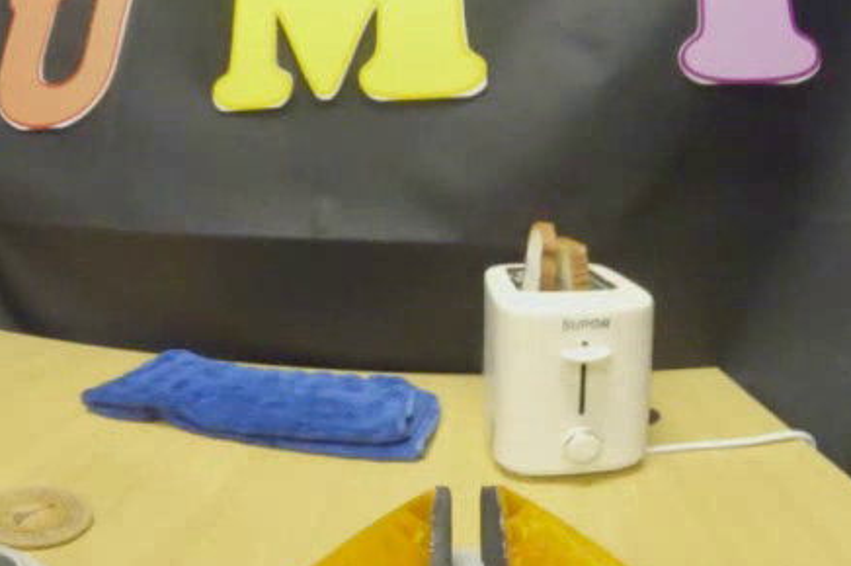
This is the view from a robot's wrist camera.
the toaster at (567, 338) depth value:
44 centimeters
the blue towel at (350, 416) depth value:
54 centimeters
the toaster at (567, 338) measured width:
13 centimeters
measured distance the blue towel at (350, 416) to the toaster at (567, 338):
24 centimeters
